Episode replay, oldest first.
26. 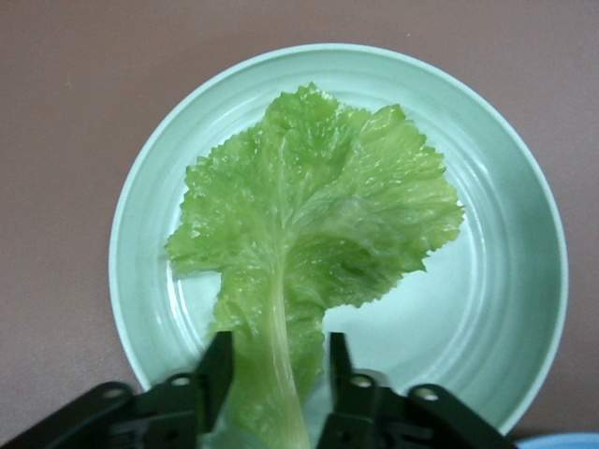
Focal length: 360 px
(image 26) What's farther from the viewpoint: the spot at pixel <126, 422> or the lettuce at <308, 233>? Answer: The lettuce at <308, 233>.
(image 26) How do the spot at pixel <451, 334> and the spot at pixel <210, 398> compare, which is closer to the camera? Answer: The spot at pixel <210, 398>.
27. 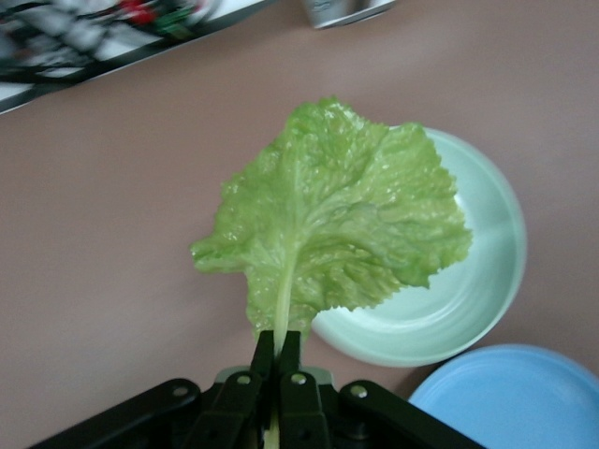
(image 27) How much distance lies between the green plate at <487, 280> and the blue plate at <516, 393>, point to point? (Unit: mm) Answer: Approximately 97 mm.
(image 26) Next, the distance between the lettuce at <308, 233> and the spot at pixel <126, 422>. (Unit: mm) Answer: Approximately 95 mm.
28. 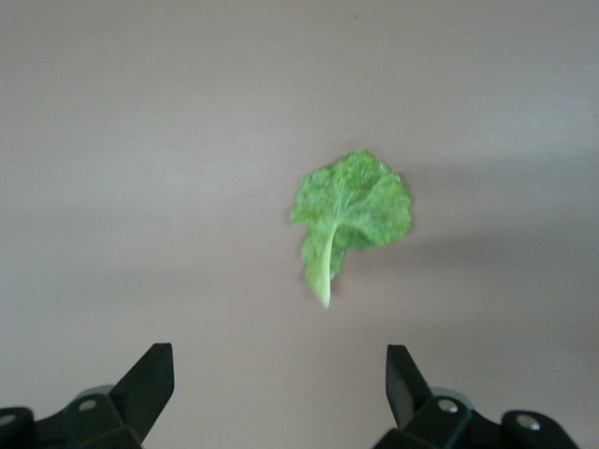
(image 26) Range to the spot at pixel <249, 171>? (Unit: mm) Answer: Approximately 175 mm.
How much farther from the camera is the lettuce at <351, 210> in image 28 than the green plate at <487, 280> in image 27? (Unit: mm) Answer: 92 mm.
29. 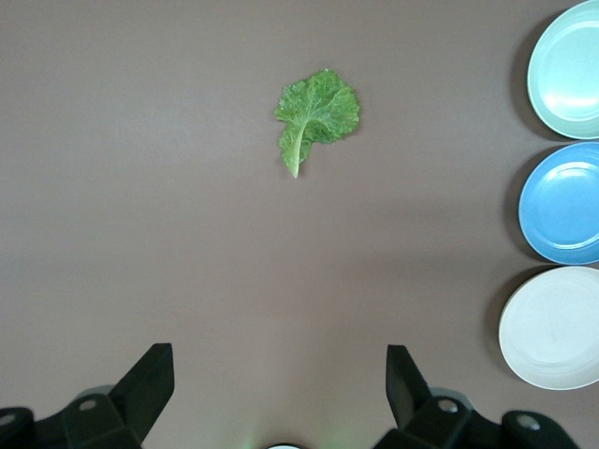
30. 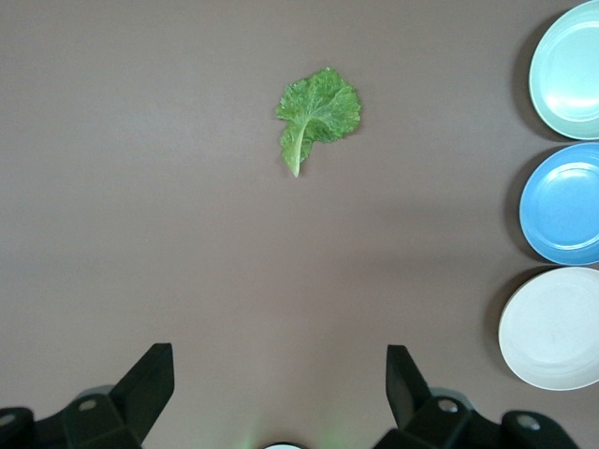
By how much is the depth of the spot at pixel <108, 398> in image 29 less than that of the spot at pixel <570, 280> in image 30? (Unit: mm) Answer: 498 mm.
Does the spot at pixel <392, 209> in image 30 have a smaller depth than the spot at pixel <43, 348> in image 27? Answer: No.
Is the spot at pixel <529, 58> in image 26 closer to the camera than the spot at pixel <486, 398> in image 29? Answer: Yes.
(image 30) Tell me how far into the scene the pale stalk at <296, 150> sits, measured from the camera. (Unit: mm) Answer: Approximately 580 mm.
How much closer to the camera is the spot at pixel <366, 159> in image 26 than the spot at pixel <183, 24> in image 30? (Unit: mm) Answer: 401 mm.
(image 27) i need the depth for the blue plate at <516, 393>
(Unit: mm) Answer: Approximately 303 mm.
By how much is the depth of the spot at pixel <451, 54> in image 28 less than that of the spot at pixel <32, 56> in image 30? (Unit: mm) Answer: 199 mm.
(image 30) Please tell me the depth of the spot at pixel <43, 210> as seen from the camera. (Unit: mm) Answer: Approximately 632 mm.
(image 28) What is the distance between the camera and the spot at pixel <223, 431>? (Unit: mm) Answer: Approximately 481 mm.
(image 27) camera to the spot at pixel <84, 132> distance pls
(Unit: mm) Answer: Approximately 346 mm.
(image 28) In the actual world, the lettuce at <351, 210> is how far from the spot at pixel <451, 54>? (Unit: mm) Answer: Approximately 199 mm.
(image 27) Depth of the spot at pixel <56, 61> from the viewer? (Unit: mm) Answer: Approximately 316 mm.
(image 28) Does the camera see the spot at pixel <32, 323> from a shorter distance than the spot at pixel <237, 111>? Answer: No.
